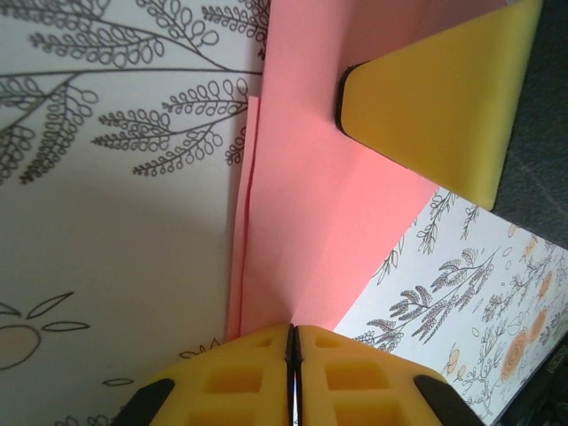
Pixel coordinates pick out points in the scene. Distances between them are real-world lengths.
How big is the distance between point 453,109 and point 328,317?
0.068 meters

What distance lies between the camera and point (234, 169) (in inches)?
2.92

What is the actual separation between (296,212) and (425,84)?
4.0 cm

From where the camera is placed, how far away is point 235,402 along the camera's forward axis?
2.29 inches

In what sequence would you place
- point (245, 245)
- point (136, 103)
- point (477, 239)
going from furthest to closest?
point (477, 239), point (245, 245), point (136, 103)

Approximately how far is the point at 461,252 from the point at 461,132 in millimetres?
105

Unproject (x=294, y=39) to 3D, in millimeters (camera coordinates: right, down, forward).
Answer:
(2, -37, 74)

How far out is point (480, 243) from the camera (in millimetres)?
162

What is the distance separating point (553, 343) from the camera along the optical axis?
317mm

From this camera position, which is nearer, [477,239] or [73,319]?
[73,319]

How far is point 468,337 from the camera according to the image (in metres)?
0.181

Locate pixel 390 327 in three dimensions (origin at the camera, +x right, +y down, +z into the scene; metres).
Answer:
(0.039, 0.043, 0.130)

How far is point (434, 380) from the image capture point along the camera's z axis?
62 millimetres

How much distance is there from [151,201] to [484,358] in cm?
22.1

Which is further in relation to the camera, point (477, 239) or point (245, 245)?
point (477, 239)

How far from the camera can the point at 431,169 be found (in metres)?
0.068

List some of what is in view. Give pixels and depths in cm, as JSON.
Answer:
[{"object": "paper", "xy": [311, 187], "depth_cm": 8.7}]

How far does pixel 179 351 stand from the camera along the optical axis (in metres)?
0.077
